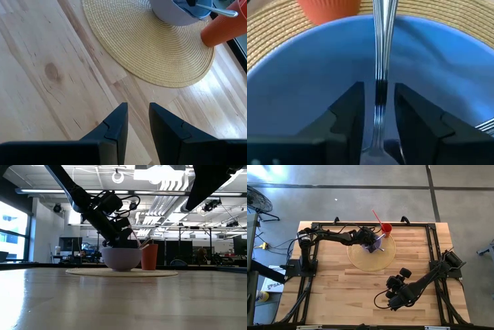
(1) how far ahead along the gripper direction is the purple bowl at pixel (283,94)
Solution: 0.3 in
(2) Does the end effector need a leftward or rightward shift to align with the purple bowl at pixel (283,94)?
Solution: left
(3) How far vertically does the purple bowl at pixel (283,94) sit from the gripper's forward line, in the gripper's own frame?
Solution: 0.2 in down
